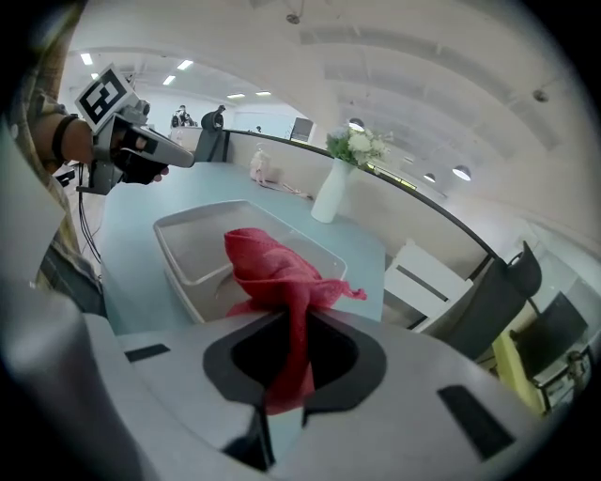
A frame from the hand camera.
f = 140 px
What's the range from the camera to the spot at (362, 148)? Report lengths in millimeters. 346
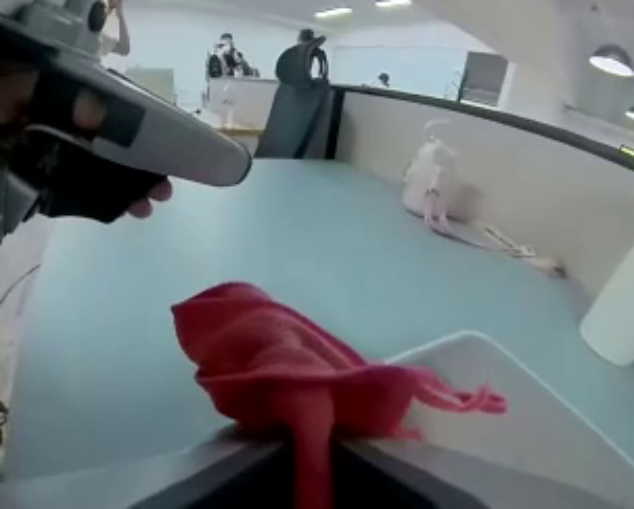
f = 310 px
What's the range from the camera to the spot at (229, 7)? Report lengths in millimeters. 4275
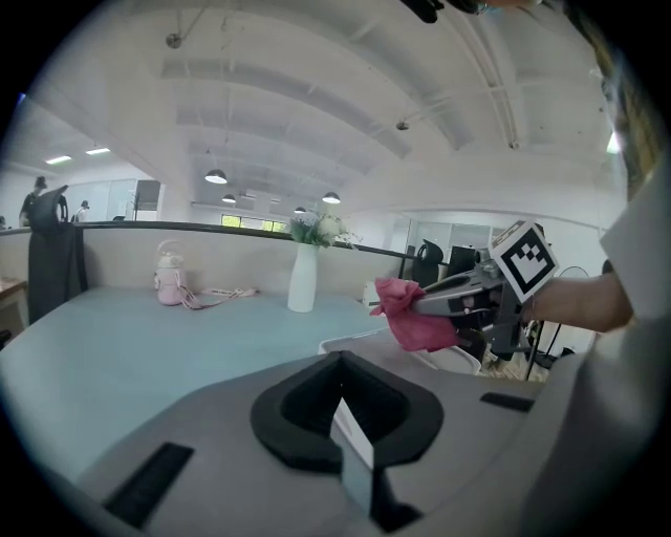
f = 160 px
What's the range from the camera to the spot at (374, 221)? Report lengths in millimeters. 4437
